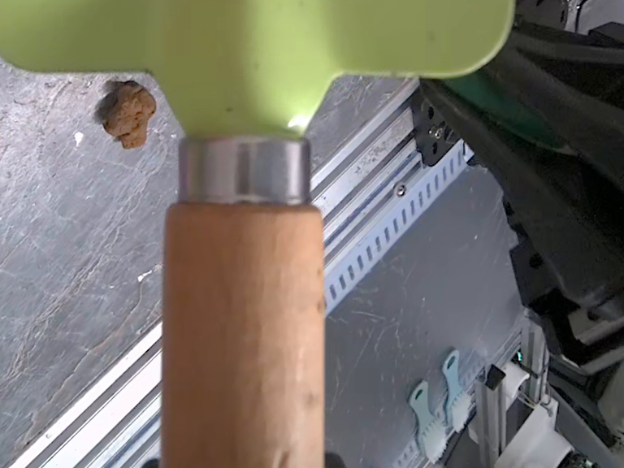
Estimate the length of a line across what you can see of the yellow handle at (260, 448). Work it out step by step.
True size: about 1.7 cm
Opposite edges: (161, 448), (322, 448)
Size in the image = 322 - 161 = 161 px
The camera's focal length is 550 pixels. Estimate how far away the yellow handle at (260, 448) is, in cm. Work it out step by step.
Distance = focal length * true size / size in the image = 550 * 1.7 / 161 = 5.8 cm
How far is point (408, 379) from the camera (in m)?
0.587
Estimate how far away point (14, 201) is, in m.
0.241
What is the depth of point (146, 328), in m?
0.320
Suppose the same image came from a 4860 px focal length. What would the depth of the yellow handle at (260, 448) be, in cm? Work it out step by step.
Distance = focal length * true size / size in the image = 4860 * 1.7 / 161 = 51.3 cm
